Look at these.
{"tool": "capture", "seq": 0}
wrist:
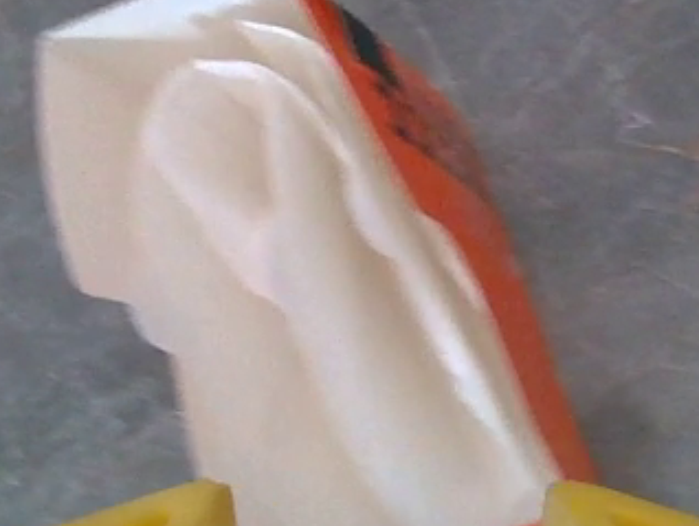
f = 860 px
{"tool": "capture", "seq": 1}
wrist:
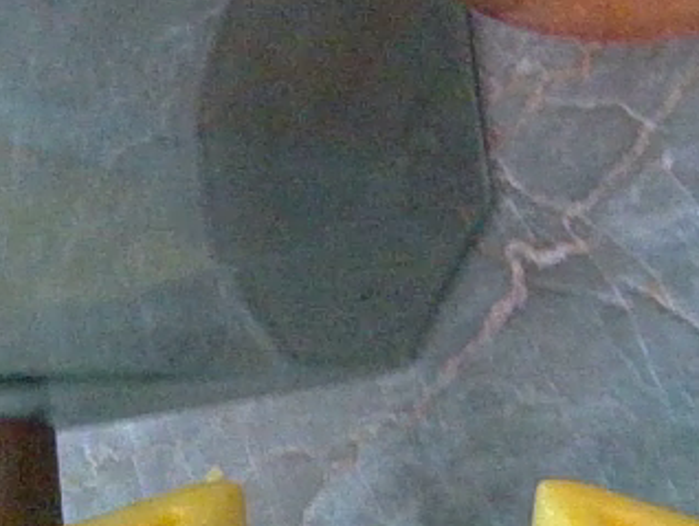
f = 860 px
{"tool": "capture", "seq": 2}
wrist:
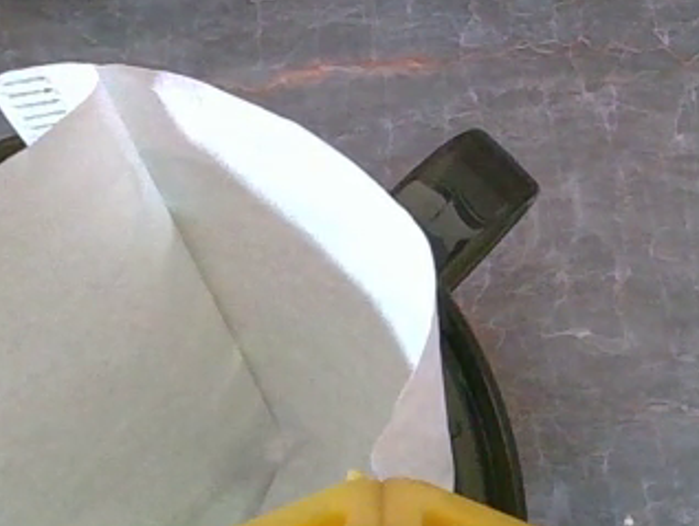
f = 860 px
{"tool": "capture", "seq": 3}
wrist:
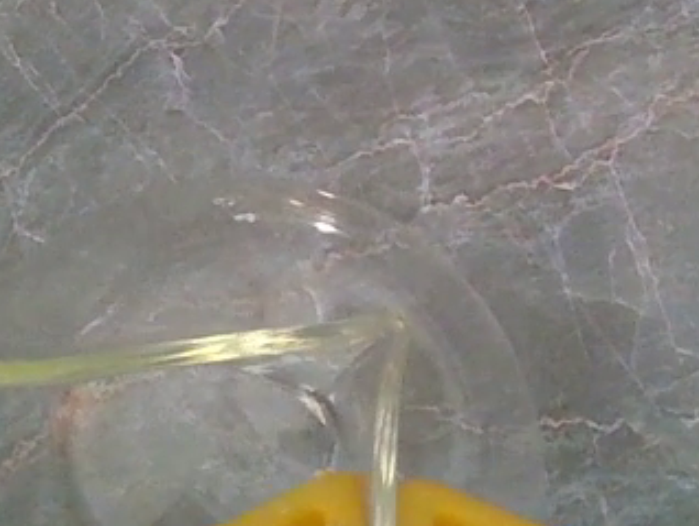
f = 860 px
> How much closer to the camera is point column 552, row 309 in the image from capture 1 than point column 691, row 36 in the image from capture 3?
41 millimetres
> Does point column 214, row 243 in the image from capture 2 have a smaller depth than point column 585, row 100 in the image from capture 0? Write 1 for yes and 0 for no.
1
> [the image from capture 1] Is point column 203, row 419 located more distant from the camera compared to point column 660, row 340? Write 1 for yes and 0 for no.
1
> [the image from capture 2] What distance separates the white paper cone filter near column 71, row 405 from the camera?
117 millimetres
